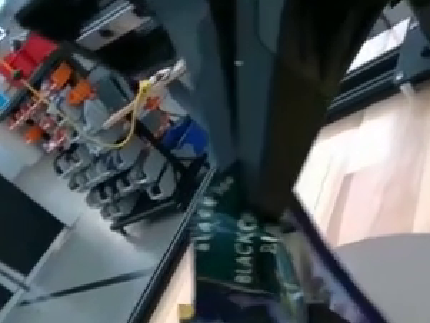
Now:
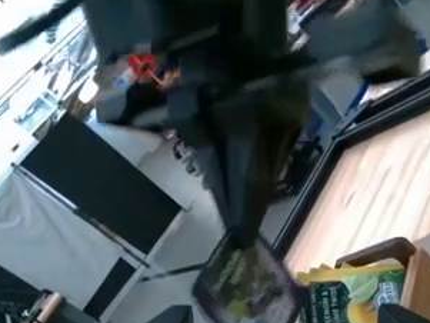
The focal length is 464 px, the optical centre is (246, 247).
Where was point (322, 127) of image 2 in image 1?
[208, 145]
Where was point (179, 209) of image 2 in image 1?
[62, 227]
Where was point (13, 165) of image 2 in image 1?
out of view
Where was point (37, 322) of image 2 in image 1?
out of view
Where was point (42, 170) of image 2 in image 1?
out of view
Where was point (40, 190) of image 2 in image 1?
out of view
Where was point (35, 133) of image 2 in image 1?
out of view
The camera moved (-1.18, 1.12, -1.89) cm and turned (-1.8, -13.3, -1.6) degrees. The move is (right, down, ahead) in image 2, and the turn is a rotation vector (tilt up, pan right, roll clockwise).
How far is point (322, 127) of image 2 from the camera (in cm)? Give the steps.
Same point in image 1: (208, 145)
Lens distortion: small
Without the rotation = (208, 145) rotated by (1.8, 13.3, 1.6) degrees = (320, 129)
Parallax in x = 320 - 322 = -2 px, too small to triangulate
Depth ≈ 337.0 cm
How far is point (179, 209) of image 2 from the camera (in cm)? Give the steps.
Same point in image 1: (62, 227)
Lens distortion: small
Without the rotation = (62, 227) rotated by (1.8, 13.3, 1.6) degrees = (179, 211)
Parallax in y = 211 - 209 = 2 px, too small to triangulate
Depth ≈ 476.5 cm
